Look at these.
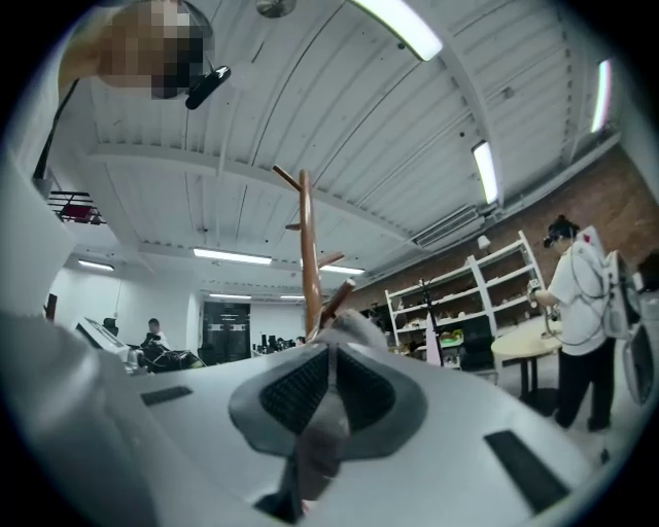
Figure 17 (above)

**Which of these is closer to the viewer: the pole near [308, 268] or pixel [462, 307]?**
The pole near [308, 268]

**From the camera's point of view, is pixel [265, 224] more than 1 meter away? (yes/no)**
Yes

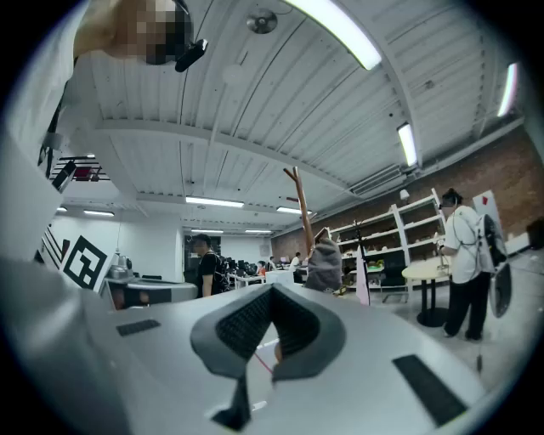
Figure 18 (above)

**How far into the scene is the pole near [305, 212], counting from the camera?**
0.6 meters

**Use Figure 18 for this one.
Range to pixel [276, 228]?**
5.2 meters

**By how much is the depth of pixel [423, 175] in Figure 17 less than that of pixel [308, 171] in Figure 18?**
0.6 meters

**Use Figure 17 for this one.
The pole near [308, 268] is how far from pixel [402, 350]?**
3.6 meters

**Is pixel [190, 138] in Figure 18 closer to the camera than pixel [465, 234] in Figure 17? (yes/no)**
Yes

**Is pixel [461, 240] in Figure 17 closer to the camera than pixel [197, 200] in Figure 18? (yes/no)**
No

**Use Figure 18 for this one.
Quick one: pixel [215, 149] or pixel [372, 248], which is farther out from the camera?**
Pixel [372, 248]

